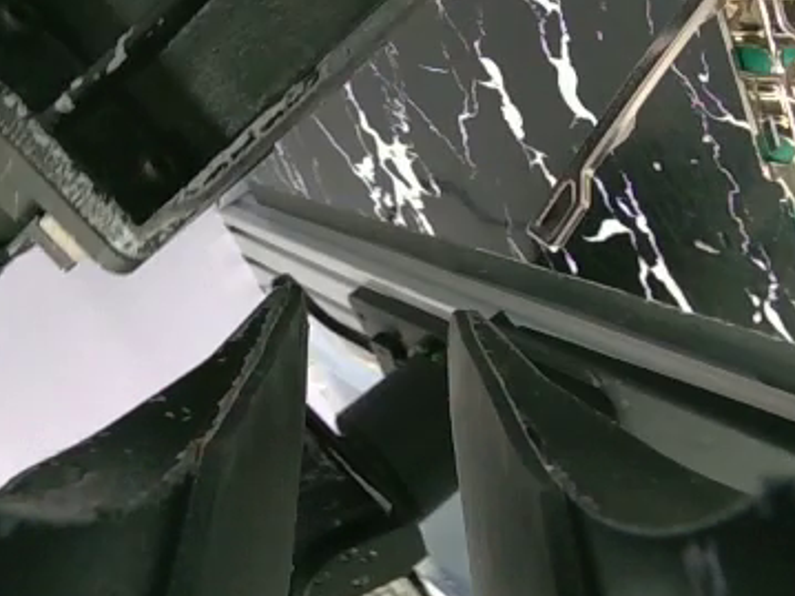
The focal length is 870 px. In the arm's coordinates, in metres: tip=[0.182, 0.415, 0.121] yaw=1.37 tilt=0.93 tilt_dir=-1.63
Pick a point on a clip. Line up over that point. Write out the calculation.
Clip: at (782, 32)
Going straight down, the gripper lands at: (748, 72)
Offset right in the image ≈ 0.003 m
Offset up in the image ≈ 0.014 m
Image right, in the arm's axes = (cos(yaw), sin(yaw)) = (cos(1.37), sin(1.37)) = (0.199, 0.980)
Image up, in the arm's axes = (-sin(yaw), cos(yaw)) = (-0.980, 0.199)
Move = offset right · image right + offset up · image up = 0.003 · (0.199, 0.980) + 0.014 · (-0.980, 0.199) = (-0.013, 0.006) m
Target = tip + move = (0.182, 0.415) + (-0.013, 0.006) = (0.169, 0.421) m
Distance to move = √((-0.013)² + 0.006²) = 0.014 m
Lined up to begin with (within 0.02 m)? 0.014 < 0.02, so yes
